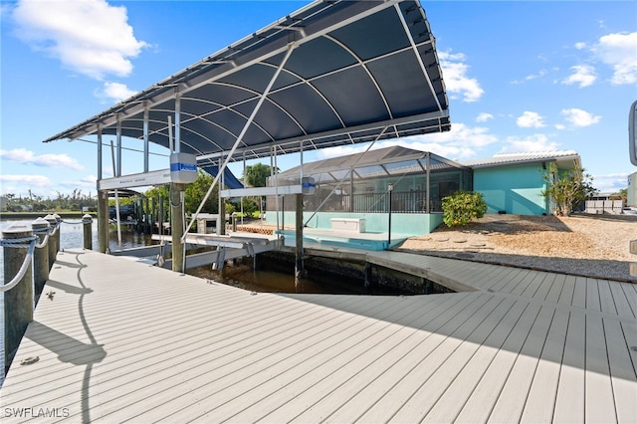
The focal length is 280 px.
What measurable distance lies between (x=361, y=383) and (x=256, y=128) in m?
8.10

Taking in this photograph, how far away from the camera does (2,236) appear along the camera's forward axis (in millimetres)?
2809

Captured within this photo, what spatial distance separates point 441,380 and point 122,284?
4857mm

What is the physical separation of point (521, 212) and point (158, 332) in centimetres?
1621

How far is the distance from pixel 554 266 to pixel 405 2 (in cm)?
623

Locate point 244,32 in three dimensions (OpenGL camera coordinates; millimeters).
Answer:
(-1072, 2597, -4012)

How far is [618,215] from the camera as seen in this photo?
14852mm

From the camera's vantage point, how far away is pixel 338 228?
513 inches

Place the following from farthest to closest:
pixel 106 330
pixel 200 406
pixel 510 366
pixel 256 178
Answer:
pixel 256 178 > pixel 106 330 > pixel 510 366 > pixel 200 406

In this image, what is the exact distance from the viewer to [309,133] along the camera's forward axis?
8398 mm

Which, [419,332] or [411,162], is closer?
[419,332]

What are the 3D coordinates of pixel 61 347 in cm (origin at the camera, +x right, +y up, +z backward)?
(-224, -118, -242)

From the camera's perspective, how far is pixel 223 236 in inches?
388

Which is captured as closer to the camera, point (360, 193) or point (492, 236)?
point (492, 236)

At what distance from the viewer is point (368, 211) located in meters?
13.0

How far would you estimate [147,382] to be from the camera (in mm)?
1947

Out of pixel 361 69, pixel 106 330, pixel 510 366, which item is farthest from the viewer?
pixel 361 69

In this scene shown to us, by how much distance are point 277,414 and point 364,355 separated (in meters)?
0.95

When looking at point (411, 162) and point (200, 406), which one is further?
point (411, 162)

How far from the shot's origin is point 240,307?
3.54 metres

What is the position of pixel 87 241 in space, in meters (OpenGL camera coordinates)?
(-6.88, -0.87, -8.25)

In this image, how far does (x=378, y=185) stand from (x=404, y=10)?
935 centimetres

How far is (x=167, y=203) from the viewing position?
2356 cm
